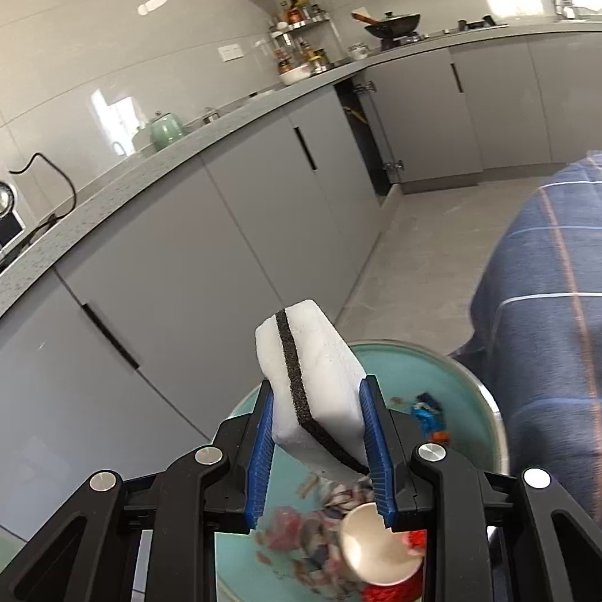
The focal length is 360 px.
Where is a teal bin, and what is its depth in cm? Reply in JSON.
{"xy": [256, 577], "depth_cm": 19.9}
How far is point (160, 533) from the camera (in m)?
0.051
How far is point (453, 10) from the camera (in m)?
1.395
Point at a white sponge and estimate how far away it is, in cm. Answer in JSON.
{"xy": [311, 367], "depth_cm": 11.2}
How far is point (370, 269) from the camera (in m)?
1.427
